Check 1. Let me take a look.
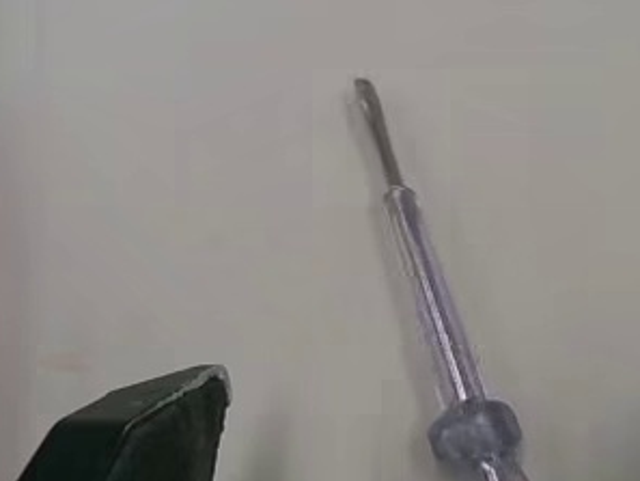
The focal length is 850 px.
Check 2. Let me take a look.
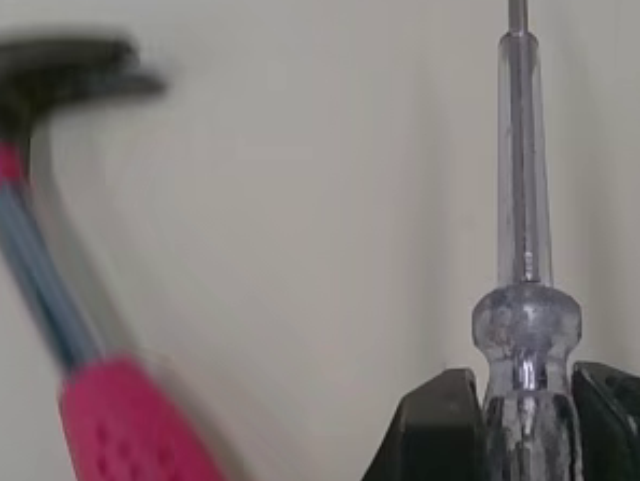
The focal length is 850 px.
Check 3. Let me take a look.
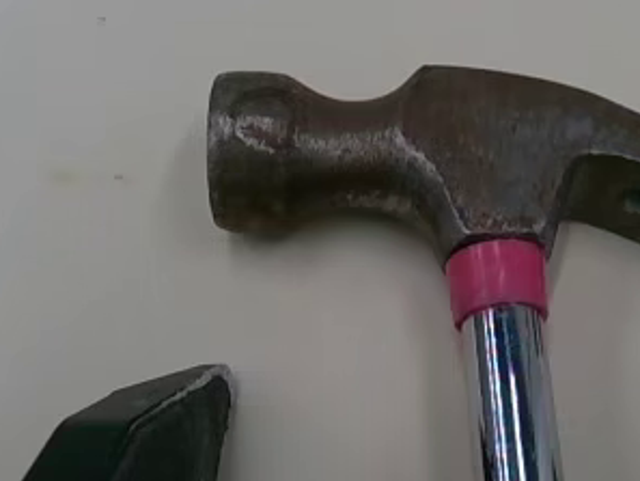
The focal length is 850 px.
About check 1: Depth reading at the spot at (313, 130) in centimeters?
14.5 centimetres
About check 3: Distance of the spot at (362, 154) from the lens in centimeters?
10.7 centimetres
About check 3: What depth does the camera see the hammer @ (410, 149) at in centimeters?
10.6 centimetres
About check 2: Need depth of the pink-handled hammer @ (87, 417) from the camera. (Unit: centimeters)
14.0 centimetres
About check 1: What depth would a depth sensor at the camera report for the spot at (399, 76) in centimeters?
15.0 centimetres
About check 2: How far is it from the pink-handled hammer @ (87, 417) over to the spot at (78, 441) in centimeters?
0.4 centimetres
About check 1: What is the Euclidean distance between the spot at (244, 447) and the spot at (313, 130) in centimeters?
5.4 centimetres
